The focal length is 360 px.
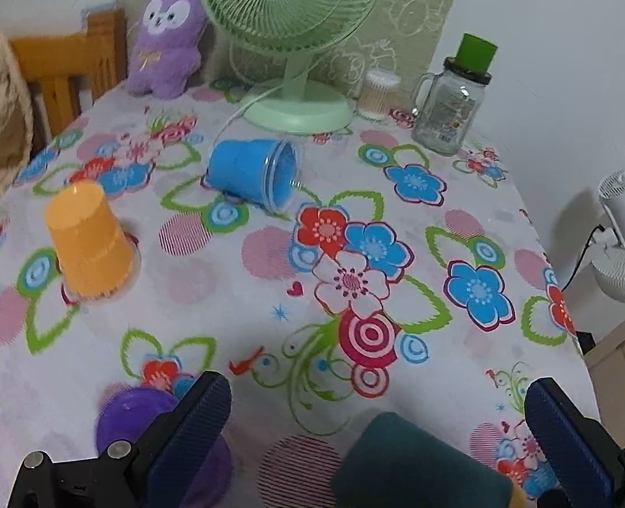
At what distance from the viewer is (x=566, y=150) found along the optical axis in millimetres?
597

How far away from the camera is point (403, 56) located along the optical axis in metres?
0.535

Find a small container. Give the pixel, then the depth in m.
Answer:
(377, 96), 0.520 m

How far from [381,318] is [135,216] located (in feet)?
0.871

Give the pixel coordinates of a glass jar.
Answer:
[452,106]

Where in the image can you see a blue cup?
(254,172)

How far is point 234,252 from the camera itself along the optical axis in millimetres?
321

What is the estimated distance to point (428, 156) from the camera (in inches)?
19.50

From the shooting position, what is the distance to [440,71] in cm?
54.1

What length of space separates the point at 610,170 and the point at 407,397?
0.785 m

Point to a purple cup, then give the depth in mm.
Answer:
(136,413), 141 mm

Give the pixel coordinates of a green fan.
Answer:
(293, 3)

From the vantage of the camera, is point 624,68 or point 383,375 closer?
point 383,375

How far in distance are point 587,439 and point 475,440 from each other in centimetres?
19.9

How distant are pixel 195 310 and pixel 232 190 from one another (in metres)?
0.133

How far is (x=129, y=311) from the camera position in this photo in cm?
26.5

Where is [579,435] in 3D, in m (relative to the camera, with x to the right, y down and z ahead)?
(0.065, 0.046, 0.062)

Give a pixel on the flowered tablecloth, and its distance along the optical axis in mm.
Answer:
(348, 274), 322 mm

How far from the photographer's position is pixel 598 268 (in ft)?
1.883

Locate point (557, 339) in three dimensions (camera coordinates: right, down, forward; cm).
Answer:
(25.1, 8.9, 29.6)

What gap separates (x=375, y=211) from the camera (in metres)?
0.386

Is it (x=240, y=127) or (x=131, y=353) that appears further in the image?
(x=240, y=127)

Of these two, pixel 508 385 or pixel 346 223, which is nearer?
pixel 508 385
